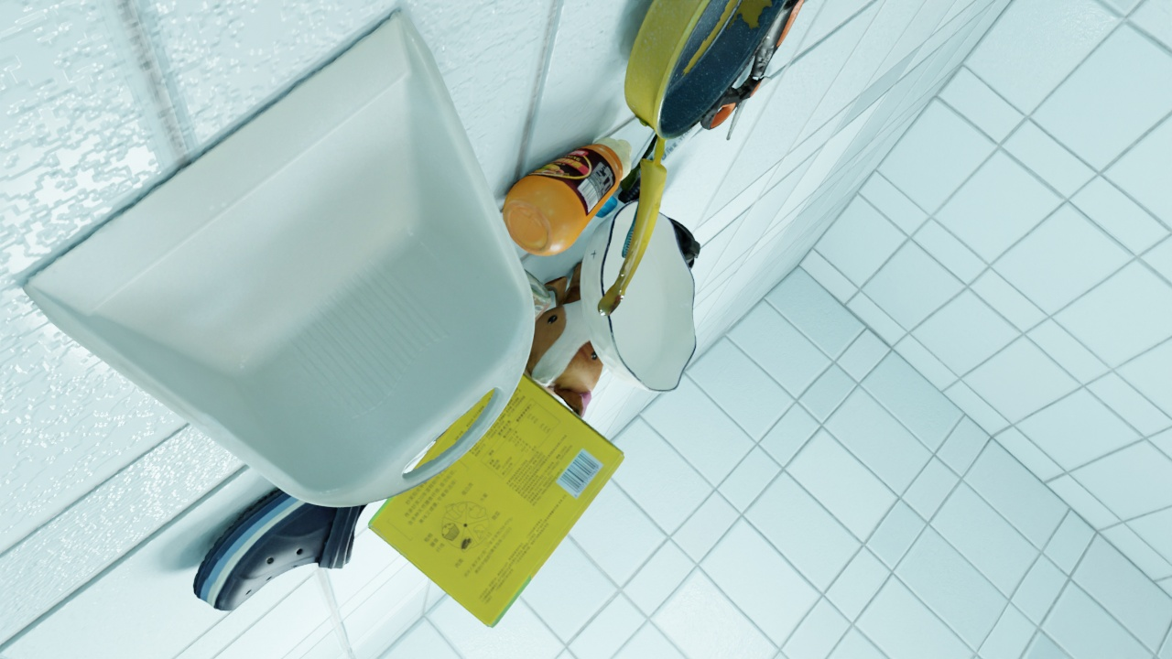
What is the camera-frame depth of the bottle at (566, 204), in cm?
70.7
